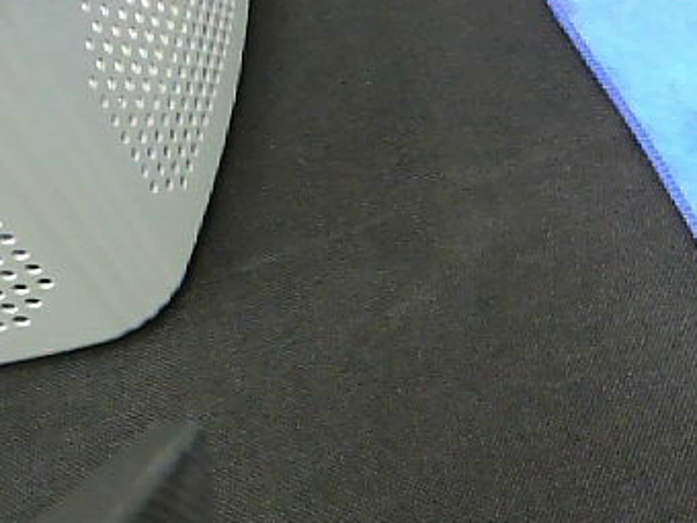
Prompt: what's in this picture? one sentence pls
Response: A close view of a dark fabric-like surface with part of a light grey perforated object on the left and the edge of a blue cloth on the right.

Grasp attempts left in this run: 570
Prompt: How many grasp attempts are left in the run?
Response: There are 570 grasp attempts left.

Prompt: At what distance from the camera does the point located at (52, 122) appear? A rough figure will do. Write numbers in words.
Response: Three hundred fifty-seven millimetres.

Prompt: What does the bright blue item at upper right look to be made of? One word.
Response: Fabric

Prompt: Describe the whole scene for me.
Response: A dark, woven-looking surface fills most of the view. A light grey piece with rounded edges and groups of small holes is at the upper left, and a bright blue cloth with a darker blue edge comes in at the upper right. A blurry dark shape, probably part of the gripper, pokes in at the lower left.

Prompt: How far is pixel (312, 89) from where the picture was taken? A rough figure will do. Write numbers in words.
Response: Five hundred thirty-three millimetres.

